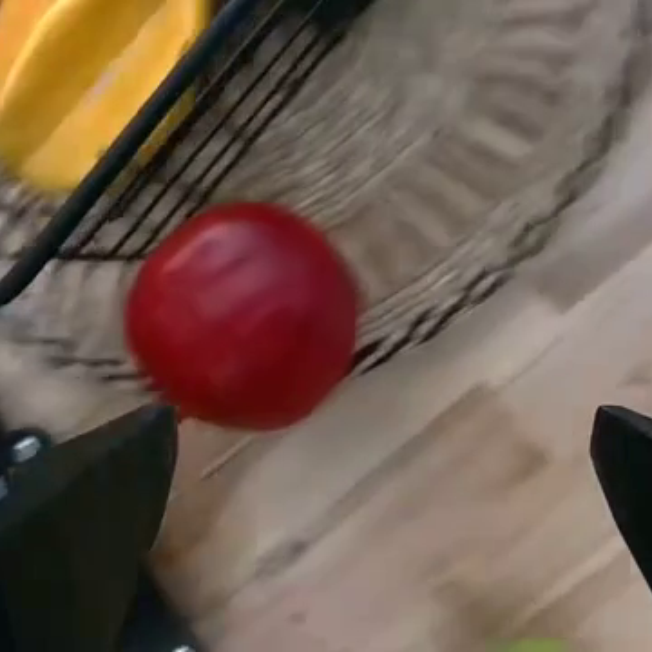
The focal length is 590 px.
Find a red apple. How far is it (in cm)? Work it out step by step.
Position in the image: (243, 312)
Edges: (166, 239), (325, 397)
Size in the image = sqrt((325 - 166)^2 + (397 - 239)^2) = 224 px
Physical size ≈ 7.5 cm
Distance from the camera = focal length * physical size / size in the image = 590 * 7.5 / 224 = 19.8 cm
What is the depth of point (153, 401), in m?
0.25
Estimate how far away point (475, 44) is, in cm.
23.7
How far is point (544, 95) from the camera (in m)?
0.23
